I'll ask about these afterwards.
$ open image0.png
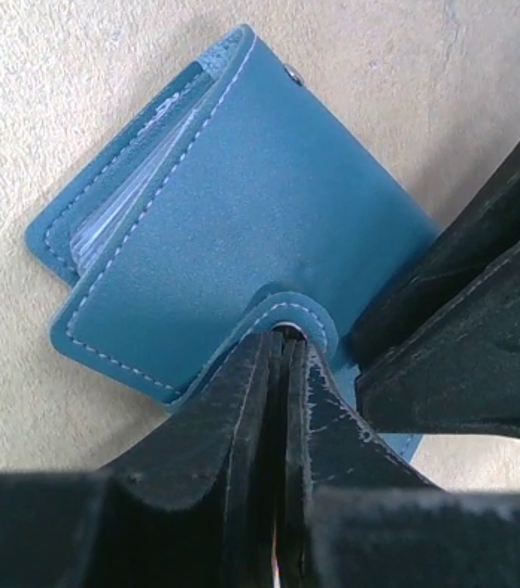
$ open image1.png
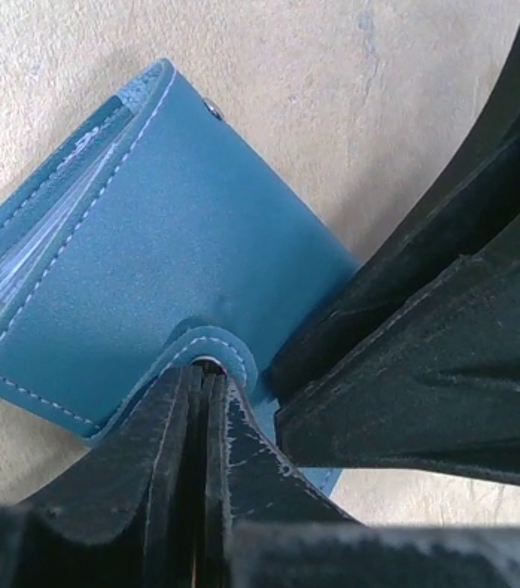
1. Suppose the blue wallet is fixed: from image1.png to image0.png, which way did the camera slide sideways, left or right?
left
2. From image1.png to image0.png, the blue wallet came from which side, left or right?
left
